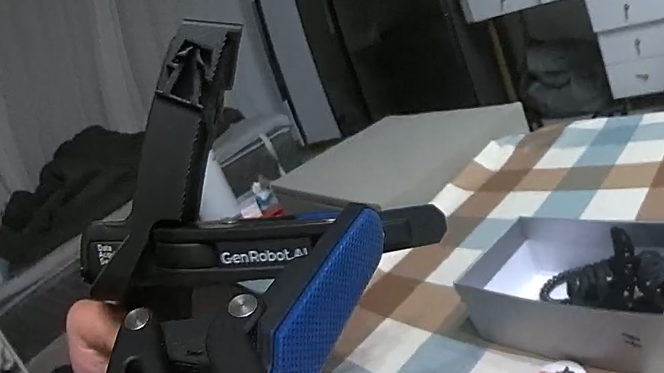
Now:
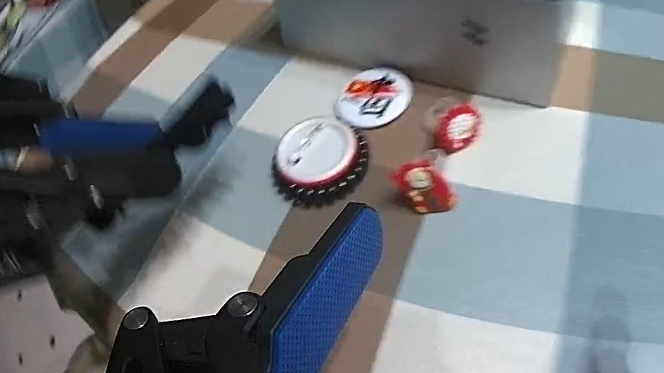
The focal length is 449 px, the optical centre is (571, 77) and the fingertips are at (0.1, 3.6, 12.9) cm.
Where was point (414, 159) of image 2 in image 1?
out of view
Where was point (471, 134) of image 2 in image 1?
out of view
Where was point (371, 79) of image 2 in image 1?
[554, 371]
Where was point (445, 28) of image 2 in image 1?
[609, 336]
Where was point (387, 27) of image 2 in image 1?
[563, 332]
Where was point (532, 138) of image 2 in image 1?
out of view
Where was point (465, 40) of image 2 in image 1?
[626, 344]
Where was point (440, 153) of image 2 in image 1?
out of view
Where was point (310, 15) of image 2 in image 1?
[497, 319]
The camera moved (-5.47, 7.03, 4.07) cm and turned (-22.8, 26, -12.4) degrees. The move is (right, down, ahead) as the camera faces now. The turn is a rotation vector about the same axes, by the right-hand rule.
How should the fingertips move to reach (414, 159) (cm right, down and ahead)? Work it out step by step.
Same point in image 1: out of view, so can't triangulate
Depth by eye ≈ 20.2 cm
Right of the camera ≈ -7.5 cm
Down from the camera ≈ 3.9 cm
Offset = (right, down, depth) - fingertips = (-7.5, 3.9, 20.2) - (0.1, 3.6, 12.9) = (-7.6, 0.3, 7.3) cm
Between the fingers? no
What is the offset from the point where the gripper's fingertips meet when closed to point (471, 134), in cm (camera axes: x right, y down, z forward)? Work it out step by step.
Same point in image 1: out of view, so can't triangulate
Depth by eye ≈ 21.3 cm
Right of the camera ≈ -4.9 cm
Down from the camera ≈ 2.8 cm
Offset = (right, down, depth) - fingertips = (-4.9, 2.8, 21.3) - (0.1, 3.6, 12.9) = (-5.0, -0.8, 8.4) cm
Between the fingers? no
